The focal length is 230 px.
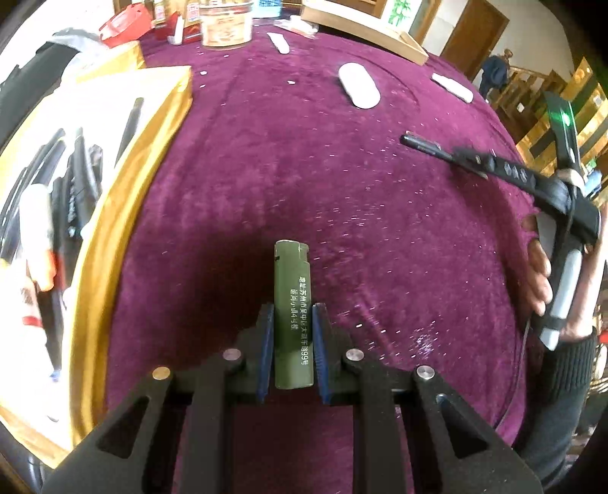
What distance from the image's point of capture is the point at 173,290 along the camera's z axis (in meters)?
0.122

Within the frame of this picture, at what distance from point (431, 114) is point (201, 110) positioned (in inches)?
11.78

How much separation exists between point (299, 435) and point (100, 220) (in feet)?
0.515

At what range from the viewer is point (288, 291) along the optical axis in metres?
0.120

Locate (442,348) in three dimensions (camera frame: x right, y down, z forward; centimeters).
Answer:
(10.8, 7.1, 13.2)

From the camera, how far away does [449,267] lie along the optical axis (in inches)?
6.22

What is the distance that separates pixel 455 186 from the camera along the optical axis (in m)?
0.198

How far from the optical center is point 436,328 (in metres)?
0.138

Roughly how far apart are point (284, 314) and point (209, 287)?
0.046 meters

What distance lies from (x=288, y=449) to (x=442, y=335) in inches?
5.02

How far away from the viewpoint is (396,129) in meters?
0.215

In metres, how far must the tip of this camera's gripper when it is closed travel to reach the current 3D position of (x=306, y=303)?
0.015

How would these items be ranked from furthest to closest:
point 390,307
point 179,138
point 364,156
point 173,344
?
point 364,156 → point 179,138 → point 390,307 → point 173,344

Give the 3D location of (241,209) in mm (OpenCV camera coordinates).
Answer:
(-34, -26, 149)

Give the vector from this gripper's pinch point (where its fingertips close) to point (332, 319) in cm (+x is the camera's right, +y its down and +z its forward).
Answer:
(2.3, 0.6, 0.1)

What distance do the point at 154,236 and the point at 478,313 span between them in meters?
0.254

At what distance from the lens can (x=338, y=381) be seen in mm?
70

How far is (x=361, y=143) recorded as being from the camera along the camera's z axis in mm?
193

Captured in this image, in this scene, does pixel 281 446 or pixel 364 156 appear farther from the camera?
pixel 364 156

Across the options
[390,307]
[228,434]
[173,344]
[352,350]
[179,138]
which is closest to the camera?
[228,434]

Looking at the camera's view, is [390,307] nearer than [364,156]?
Yes

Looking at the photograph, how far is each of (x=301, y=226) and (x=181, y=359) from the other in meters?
0.109

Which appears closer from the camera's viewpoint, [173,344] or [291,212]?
[173,344]

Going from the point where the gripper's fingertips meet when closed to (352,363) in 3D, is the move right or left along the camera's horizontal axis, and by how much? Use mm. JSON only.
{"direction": "right", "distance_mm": 21}

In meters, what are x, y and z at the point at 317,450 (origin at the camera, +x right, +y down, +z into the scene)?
(0.014, 0.117, 0.099)

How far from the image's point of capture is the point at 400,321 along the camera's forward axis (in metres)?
0.137

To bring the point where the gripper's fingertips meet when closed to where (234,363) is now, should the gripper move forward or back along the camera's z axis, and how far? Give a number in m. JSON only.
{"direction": "back", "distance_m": 0.057}
